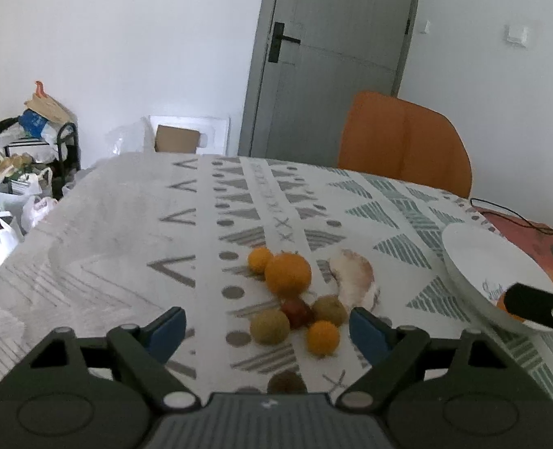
- orange chair pixel: 405,145
- farther from lens, the point at 394,66 or the point at 74,353: The point at 394,66.
- the point at 319,2 / the point at 139,88 distance: 4 feet.
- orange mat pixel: Can't see any orange mat.
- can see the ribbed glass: No.
